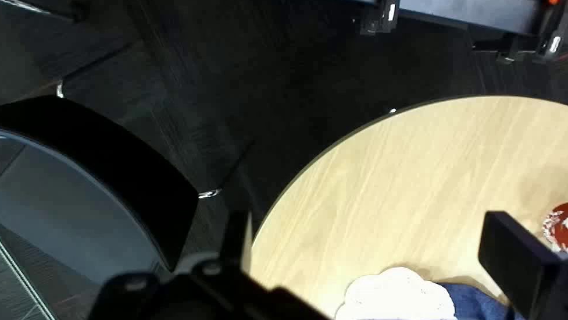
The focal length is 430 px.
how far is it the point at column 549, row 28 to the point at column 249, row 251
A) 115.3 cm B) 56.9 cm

B)

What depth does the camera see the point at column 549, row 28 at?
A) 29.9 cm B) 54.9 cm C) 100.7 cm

B)

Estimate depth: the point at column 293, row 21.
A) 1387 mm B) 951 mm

A)

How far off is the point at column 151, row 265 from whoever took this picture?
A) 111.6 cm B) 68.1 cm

A)

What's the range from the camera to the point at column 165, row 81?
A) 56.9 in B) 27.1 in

A)

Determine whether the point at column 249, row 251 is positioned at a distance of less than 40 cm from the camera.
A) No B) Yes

B)

